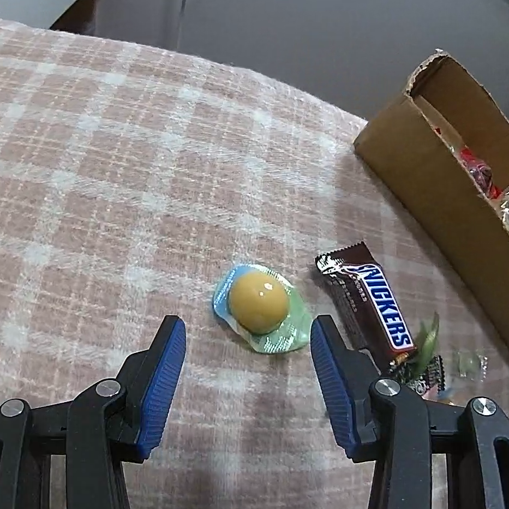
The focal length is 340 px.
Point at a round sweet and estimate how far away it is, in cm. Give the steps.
Position in the image: (257, 297)
Opposite edges: (236, 279), (280, 323)
Apparent size = √((280 - 236)² + (323 - 279)²) = 62 px
Real size ≈ 2.8 cm
Distance = focal length × real size / apparent size = 340 × 2.8 / 62 = 15.4 cm
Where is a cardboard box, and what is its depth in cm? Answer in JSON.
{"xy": [408, 156], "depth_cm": 19.2}
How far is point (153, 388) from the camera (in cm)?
7.6
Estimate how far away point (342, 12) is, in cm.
49.3
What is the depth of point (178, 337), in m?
0.103
